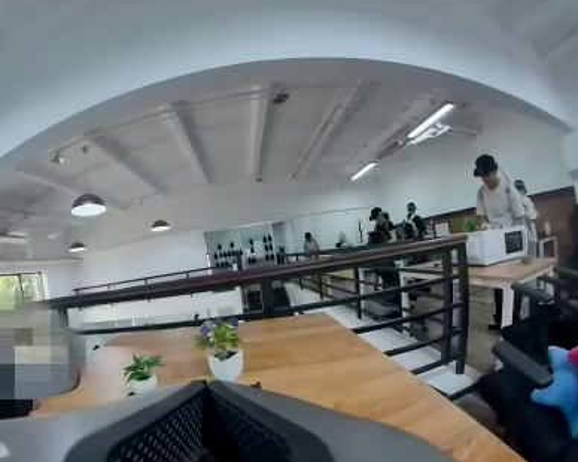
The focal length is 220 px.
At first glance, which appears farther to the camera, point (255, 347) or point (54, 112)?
point (54, 112)

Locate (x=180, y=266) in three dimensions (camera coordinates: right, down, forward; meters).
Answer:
(-2.710, 0.847, 5.228)

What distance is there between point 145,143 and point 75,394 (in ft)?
15.513

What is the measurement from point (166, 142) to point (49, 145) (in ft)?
10.853

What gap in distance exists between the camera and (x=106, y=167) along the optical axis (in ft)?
12.157

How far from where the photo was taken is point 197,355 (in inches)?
23.75

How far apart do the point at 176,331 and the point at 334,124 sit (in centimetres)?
451.3

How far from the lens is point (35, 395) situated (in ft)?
0.197

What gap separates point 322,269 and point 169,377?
0.874 meters

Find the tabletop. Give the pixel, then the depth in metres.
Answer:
[365,379], 0.448 metres

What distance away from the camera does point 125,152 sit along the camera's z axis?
12.395 feet

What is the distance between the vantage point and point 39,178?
2.592 meters

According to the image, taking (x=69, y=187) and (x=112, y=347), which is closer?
(x=112, y=347)

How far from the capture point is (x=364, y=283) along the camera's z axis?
279.6cm

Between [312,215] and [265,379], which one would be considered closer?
[265,379]

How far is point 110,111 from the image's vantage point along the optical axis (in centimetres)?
110.5

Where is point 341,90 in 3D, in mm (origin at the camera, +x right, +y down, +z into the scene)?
(955, -2276, 3651)

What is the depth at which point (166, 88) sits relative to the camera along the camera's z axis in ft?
3.784
